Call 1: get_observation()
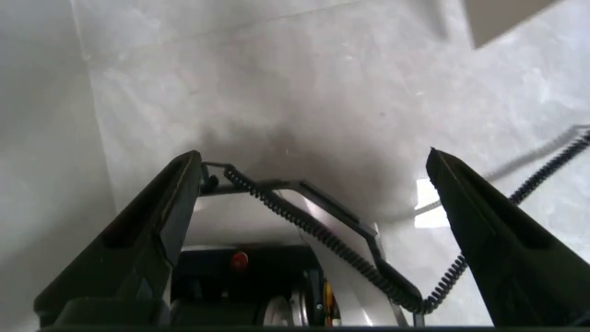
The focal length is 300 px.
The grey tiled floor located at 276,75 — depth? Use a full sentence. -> Measured from the camera, the grey tiled floor located at 276,75 is 0.697 m away.
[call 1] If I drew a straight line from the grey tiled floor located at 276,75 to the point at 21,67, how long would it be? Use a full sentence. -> The actual distance between the grey tiled floor located at 276,75 and the point at 21,67 is close to 0.541 m.
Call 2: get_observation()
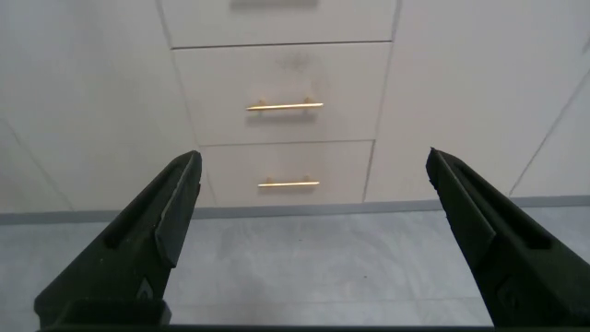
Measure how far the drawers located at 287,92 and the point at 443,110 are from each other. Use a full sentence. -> distance from the drawers located at 287,92 to the point at 443,110 is roughly 0.338 m
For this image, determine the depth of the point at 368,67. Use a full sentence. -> Seen from the camera, the point at 368,67 lies at a depth of 0.574 m.
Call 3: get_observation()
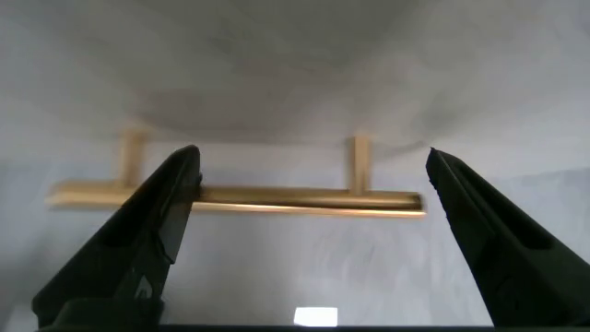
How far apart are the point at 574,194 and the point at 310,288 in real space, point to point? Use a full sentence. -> Measured point to point, the point at 574,194 and the point at 310,288 are 0.506 m apart.
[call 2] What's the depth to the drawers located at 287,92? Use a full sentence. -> The drawers located at 287,92 have a depth from the camera of 0.608 m.
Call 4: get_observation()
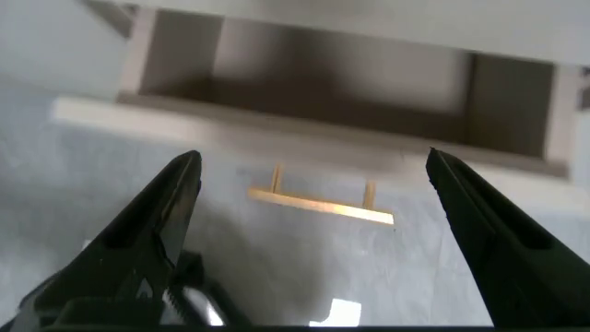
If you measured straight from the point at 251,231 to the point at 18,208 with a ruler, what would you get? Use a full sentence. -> In the real scene, the point at 251,231 and the point at 18,208 are separated by 0.625 m, point to point.
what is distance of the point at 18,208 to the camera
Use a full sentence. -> From the lens, the point at 18,208 is about 0.786 m away.
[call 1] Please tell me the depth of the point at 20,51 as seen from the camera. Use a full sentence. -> The camera sees the point at 20,51 at a depth of 0.641 m.
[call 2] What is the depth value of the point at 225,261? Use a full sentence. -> The distance between the lens and the point at 225,261 is 0.784 m.
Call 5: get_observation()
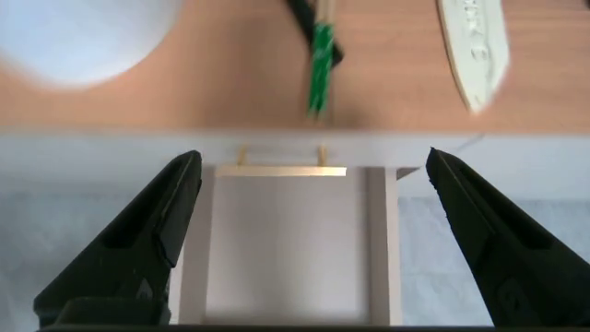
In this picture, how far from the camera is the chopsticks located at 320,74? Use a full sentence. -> Relative to the camera, the chopsticks located at 320,74 sit at a depth of 0.207 m.
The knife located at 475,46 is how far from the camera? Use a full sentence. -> The z-distance from the camera to the knife located at 475,46 is 0.212 m.
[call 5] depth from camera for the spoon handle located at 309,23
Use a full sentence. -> The spoon handle located at 309,23 sits 0.210 m from the camera.
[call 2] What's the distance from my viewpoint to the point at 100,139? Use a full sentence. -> The point at 100,139 is at a depth of 0.677 m.
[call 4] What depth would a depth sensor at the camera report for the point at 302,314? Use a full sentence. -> The depth of the point at 302,314 is 0.709 m.
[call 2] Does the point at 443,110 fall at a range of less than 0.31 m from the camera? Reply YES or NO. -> NO.
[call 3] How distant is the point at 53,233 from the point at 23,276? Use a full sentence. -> The distance from the point at 23,276 to the point at 53,233 is 0.082 m.
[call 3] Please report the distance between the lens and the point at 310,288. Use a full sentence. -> Judging by eye, the point at 310,288 is 0.513 m from the camera.
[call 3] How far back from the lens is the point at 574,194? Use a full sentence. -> The range from the camera to the point at 574,194 is 0.542 m.
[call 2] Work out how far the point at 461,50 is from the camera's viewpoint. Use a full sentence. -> The point at 461,50 is at a depth of 0.555 m.
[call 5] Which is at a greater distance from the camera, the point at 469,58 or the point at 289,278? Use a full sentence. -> Of the point at 469,58 and the point at 289,278, the one with the larger depth is the point at 289,278.
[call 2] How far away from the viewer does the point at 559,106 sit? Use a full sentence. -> The z-distance from the camera to the point at 559,106 is 0.648 m.
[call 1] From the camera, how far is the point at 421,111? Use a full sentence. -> The point at 421,111 sits 0.641 m from the camera.
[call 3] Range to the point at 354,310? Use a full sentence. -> The distance between the lens and the point at 354,310 is 0.520 m.
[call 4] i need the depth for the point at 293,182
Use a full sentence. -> The camera's distance to the point at 293,182 comes out to 0.735 m.
